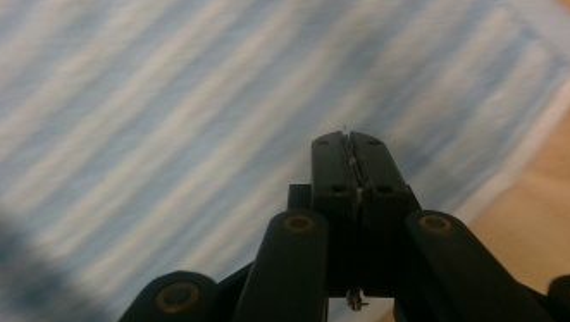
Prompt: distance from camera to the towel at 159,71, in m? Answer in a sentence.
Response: The range from the camera to the towel at 159,71 is 0.131 m.

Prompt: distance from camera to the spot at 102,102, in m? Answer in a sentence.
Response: The range from the camera to the spot at 102,102 is 0.132 m.

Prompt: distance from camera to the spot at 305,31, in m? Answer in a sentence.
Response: The range from the camera to the spot at 305,31 is 0.129 m.

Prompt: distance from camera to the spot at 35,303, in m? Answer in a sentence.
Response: The range from the camera to the spot at 35,303 is 0.131 m.

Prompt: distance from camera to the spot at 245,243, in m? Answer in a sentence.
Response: The range from the camera to the spot at 245,243 is 0.129 m.

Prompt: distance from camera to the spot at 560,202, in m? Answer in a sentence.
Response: The range from the camera to the spot at 560,202 is 0.125 m.

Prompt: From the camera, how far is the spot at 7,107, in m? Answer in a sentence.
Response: The camera sees the spot at 7,107 at a depth of 0.133 m.

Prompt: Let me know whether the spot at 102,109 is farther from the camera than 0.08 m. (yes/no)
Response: Yes

